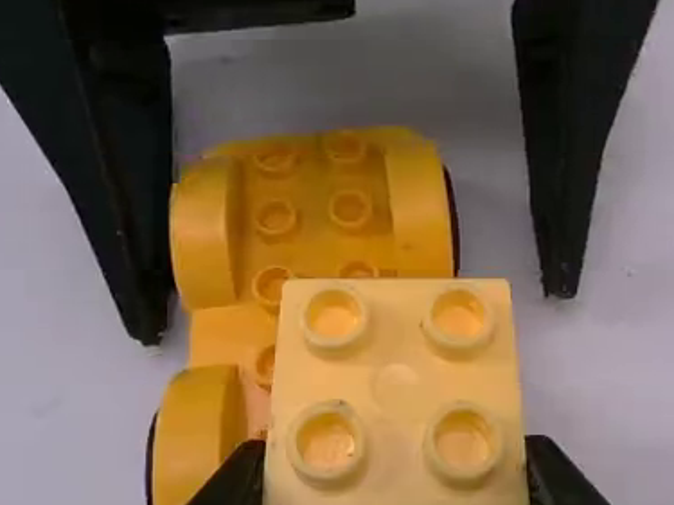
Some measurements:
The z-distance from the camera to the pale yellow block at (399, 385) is 3.5 inches.
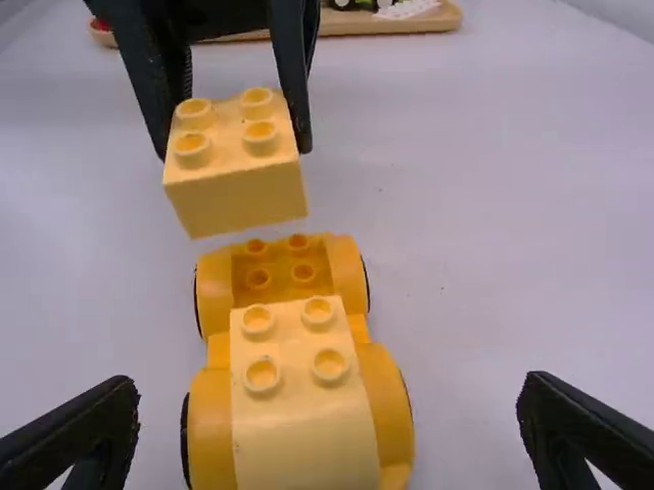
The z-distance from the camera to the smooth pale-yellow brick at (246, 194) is 3.8 inches.
